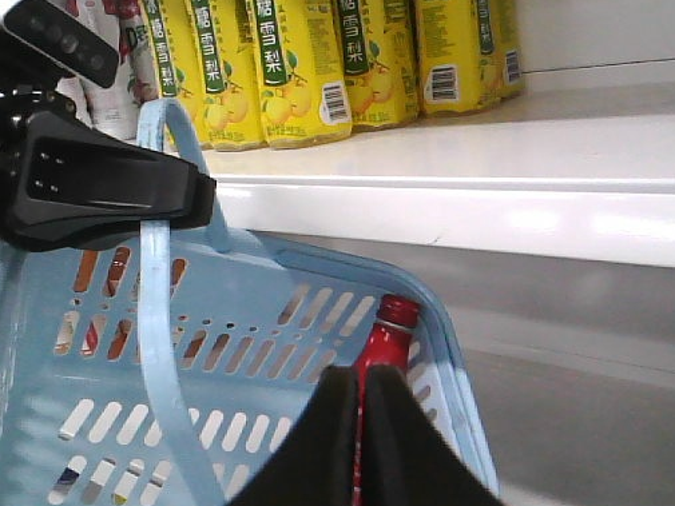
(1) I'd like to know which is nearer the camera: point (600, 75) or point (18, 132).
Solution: Point (18, 132)
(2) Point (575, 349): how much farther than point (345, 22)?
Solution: Approximately 7.1 in
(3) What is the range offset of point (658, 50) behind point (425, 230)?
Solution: Approximately 8.9 in
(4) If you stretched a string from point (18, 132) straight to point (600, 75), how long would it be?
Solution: Approximately 19.5 in
